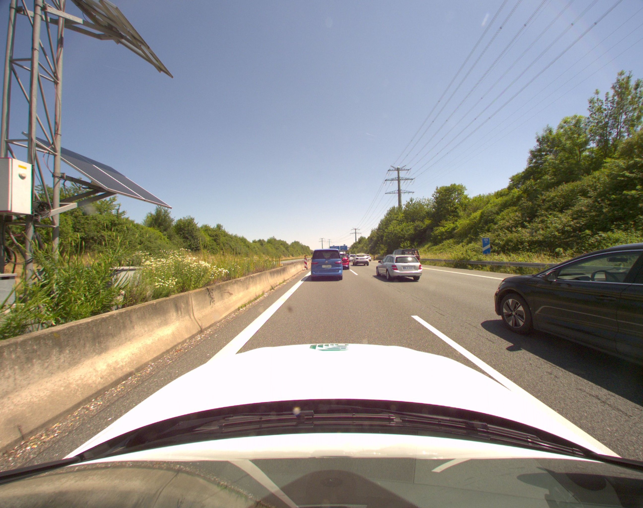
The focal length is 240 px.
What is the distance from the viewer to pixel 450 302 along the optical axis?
717 cm

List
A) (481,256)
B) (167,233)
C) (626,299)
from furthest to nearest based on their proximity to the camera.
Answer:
(167,233) → (481,256) → (626,299)

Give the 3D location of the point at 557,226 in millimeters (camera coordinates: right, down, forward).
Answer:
(15900, -1784, 16558)

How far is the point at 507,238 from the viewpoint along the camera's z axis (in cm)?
2115

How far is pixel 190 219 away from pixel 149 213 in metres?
7.65

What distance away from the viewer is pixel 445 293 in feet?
28.7

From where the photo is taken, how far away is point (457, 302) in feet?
23.3

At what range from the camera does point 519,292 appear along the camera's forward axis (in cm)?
443

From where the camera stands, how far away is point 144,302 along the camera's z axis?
3859mm

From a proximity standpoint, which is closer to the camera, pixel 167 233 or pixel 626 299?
pixel 626 299

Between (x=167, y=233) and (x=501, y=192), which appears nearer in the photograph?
(x=501, y=192)

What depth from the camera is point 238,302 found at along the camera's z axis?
6.88 metres

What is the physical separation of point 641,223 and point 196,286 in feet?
69.9

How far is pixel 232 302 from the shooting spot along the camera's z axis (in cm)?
657

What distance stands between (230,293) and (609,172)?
27.2 metres

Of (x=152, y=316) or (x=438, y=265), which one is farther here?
(x=438, y=265)

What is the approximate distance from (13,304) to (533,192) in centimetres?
3350

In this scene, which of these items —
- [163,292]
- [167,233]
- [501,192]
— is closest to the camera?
[163,292]

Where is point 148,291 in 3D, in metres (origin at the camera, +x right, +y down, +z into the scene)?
(-2.90, 0.62, 3.92)

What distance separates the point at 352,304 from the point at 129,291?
5326 mm

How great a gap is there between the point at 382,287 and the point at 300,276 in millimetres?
7568

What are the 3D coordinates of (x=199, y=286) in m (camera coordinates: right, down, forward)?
(-2.97, 0.79, 5.66)

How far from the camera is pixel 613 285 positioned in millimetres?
2957
